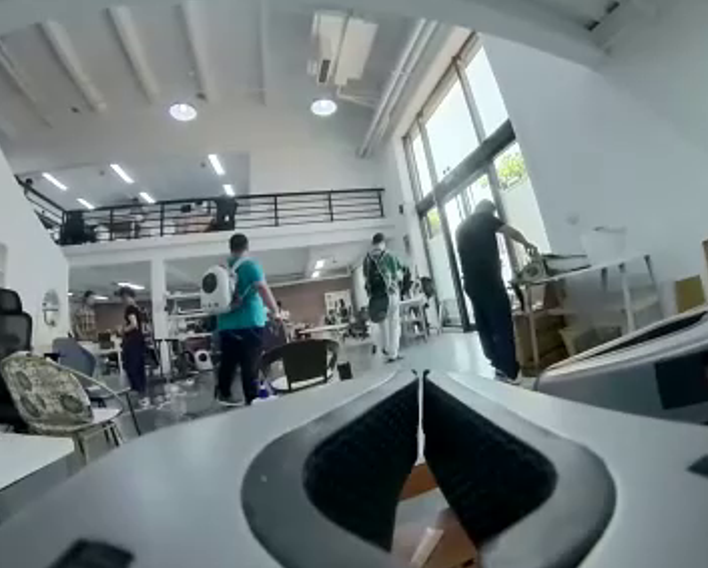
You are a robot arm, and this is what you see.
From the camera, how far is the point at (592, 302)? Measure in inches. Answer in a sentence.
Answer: In camera coordinates, the point at (592, 302) has a depth of 83.2 inches.
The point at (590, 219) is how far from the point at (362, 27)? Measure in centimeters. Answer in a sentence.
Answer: The direct distance between the point at (362, 27) and the point at (590, 219) works out to 443.9 centimeters.
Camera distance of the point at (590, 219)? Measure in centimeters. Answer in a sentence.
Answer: From the lens, the point at (590, 219) is about 213.5 centimeters away.
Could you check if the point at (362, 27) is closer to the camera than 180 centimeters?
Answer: no
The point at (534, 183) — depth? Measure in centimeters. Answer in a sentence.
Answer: From the lens, the point at (534, 183) is about 268.1 centimeters away.
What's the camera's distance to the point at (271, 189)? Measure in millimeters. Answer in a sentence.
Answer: From where the picture was taken, the point at (271, 189) is about 6781 millimeters away.
